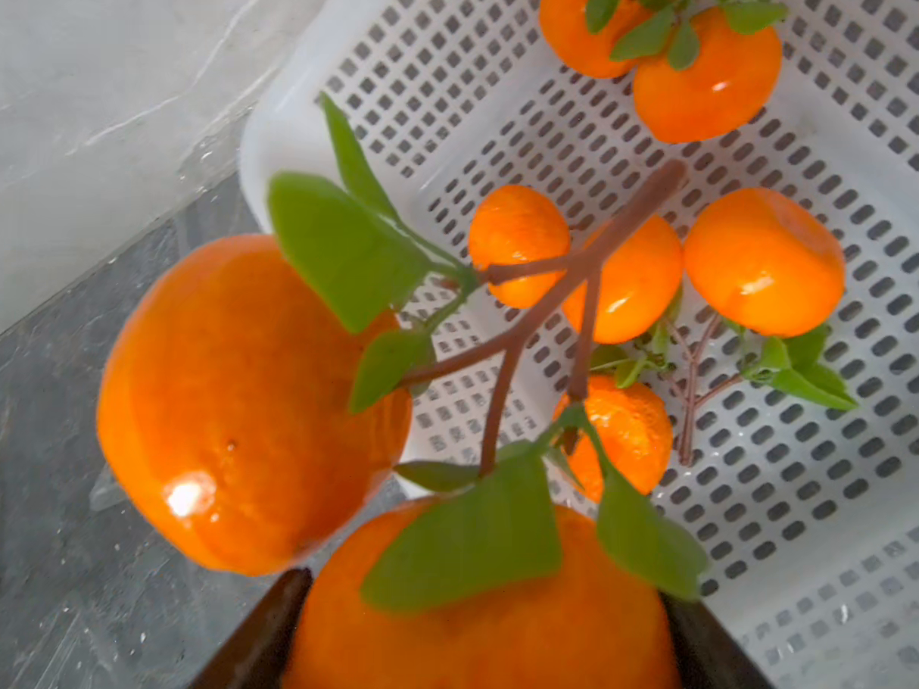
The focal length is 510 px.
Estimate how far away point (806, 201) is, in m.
0.249
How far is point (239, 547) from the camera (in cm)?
8.5
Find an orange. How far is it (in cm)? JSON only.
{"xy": [242, 457], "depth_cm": 8.0}
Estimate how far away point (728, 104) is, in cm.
21.1
